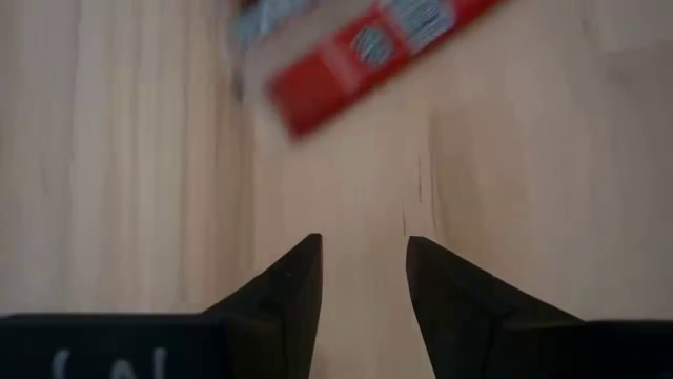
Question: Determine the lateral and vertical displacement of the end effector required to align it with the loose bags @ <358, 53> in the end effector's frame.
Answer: 1mm right; 65mm up

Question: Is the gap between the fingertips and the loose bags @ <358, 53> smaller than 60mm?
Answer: no

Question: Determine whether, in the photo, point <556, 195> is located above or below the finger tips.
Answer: above

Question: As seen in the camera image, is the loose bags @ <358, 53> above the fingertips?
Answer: yes

